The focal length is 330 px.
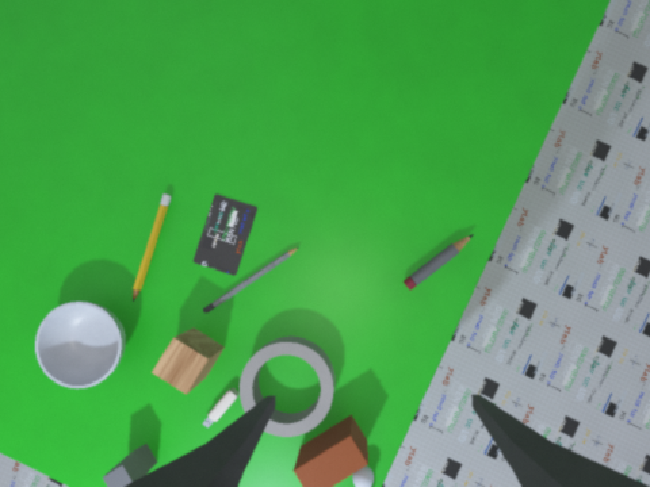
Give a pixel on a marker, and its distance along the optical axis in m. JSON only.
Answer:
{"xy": [435, 263], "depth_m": 0.368}

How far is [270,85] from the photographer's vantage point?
40.6 cm

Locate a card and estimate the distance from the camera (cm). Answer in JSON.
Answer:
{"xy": [225, 234], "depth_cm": 40.8}

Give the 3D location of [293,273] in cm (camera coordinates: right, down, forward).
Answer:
(-3.5, 3.6, 40.0)

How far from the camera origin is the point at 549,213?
1.023 m

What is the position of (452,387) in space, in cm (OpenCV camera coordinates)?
(42.1, 47.1, 105.0)

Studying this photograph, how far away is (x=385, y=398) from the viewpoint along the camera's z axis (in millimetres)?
386

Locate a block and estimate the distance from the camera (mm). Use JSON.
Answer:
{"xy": [332, 455], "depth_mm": 348}

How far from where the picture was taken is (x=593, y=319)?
1003 mm

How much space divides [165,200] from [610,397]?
4.498 ft

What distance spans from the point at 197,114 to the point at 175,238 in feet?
0.494

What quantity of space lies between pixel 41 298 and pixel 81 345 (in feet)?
0.249

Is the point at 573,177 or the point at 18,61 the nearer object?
the point at 18,61

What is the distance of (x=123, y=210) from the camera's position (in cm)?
42.2

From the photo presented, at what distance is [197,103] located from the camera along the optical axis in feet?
1.361

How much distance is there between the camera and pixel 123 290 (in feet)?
1.381

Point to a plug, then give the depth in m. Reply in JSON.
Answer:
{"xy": [221, 406], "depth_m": 0.394}

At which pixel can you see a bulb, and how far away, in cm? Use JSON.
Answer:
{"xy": [363, 478], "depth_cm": 36.6}

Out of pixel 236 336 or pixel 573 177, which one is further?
pixel 573 177

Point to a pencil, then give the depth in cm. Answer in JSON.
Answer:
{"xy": [248, 280], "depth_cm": 39.8}

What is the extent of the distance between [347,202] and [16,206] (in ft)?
1.292

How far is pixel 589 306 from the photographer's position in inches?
39.57

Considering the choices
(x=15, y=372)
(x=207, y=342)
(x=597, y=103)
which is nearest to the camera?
(x=207, y=342)
